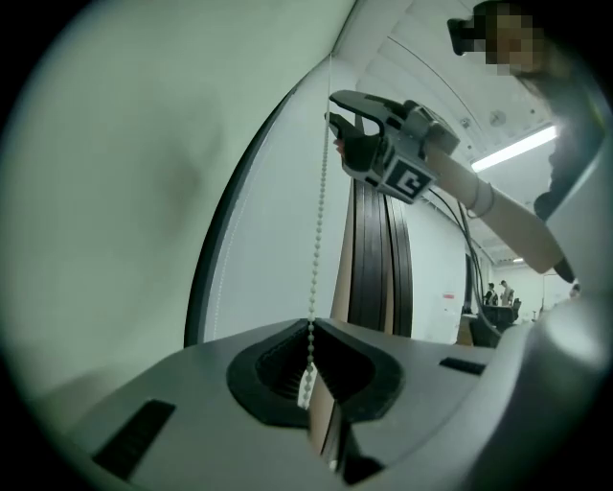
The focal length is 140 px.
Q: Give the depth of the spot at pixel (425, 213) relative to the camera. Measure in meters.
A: Around 2.196 m.
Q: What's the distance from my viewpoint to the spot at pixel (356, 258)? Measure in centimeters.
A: About 40.2 cm from the camera.
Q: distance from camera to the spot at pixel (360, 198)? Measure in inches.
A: It's about 17.1 in away.
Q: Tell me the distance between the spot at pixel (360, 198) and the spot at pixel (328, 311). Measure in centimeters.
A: Around 34.9 cm.
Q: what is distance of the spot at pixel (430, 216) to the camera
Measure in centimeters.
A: Its depth is about 223.8 cm.
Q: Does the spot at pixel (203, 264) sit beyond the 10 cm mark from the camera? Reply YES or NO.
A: YES.
